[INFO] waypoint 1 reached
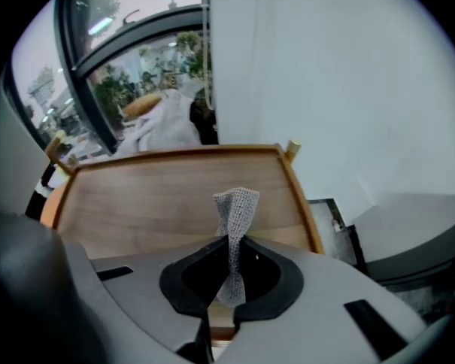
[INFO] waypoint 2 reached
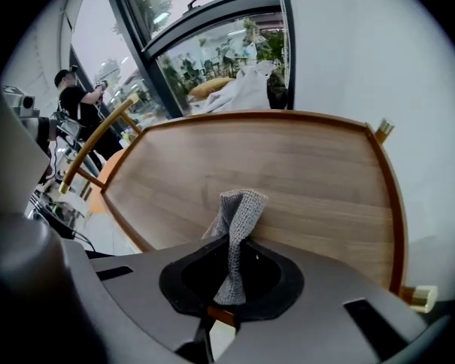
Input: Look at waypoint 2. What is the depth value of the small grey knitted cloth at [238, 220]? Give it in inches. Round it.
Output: approx. 4 in
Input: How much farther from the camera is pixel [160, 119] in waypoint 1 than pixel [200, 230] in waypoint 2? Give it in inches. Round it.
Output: 8 in
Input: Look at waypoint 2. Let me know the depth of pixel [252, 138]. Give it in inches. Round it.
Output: approx. 7 in
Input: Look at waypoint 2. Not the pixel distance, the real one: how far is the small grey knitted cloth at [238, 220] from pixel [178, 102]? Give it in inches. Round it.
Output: approx. 44 in
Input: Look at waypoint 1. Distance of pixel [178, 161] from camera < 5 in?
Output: no
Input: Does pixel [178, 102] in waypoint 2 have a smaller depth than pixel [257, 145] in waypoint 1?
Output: no
